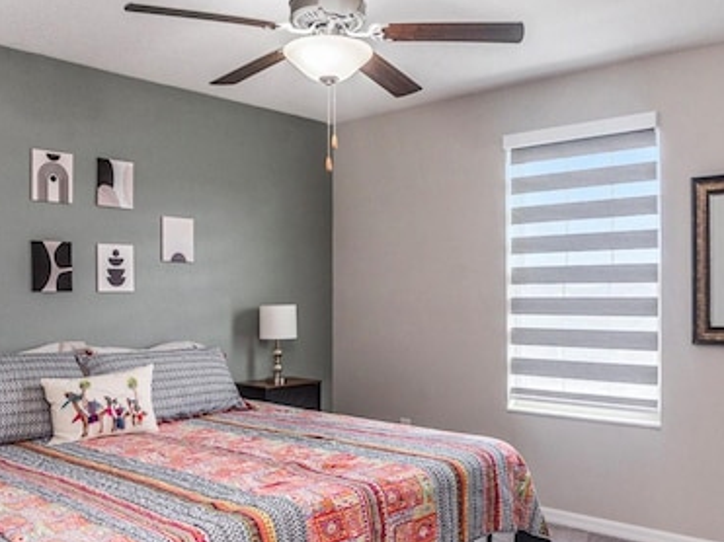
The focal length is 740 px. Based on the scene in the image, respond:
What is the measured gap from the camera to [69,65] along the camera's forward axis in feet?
13.2

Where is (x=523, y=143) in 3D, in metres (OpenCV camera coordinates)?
(0.91, -0.71, 4.13)

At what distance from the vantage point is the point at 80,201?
159 inches

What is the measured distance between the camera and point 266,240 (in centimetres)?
488

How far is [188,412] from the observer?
375cm

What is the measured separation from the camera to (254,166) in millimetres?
4838

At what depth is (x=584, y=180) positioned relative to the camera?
3.93 meters

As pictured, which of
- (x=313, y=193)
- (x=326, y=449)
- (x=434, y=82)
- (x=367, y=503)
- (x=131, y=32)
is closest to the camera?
(x=367, y=503)

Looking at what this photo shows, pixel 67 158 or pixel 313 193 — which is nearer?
pixel 67 158

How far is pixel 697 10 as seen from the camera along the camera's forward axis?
3.06m

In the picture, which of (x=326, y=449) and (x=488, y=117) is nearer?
(x=326, y=449)

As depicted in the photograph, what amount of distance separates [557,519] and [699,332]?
1.30 m

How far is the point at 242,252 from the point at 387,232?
0.92m

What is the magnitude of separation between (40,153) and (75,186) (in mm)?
226

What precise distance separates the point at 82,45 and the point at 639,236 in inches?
113

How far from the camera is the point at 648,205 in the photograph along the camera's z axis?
3.67 m

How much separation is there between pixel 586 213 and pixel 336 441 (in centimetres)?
185

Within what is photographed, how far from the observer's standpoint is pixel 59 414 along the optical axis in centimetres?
331

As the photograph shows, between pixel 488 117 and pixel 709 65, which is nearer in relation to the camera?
pixel 709 65

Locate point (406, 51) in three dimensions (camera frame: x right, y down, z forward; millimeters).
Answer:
(227, -1070, 3690)

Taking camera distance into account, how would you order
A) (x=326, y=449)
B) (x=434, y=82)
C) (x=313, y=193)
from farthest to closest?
(x=313, y=193), (x=434, y=82), (x=326, y=449)

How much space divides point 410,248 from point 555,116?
124 cm

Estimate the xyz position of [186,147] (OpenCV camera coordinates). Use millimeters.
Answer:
(-1013, -718, 4504)
